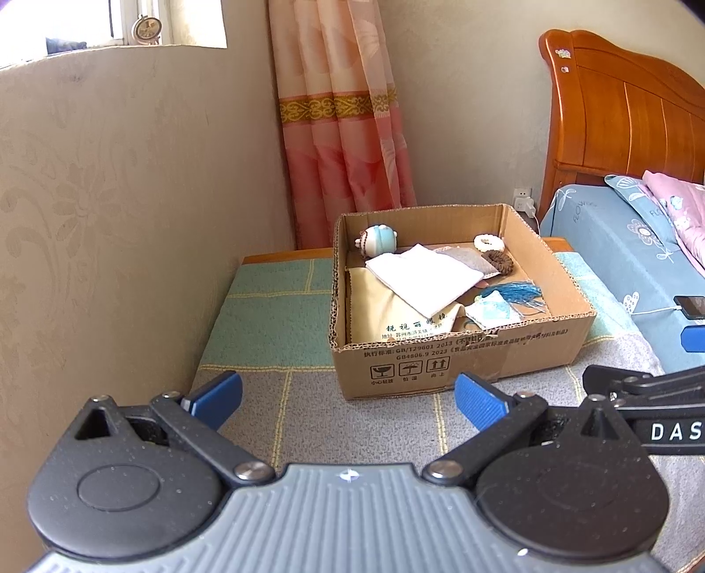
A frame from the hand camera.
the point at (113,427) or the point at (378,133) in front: the point at (113,427)
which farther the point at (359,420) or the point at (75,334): the point at (359,420)
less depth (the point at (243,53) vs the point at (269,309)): the point at (269,309)
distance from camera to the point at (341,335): 29.7 cm
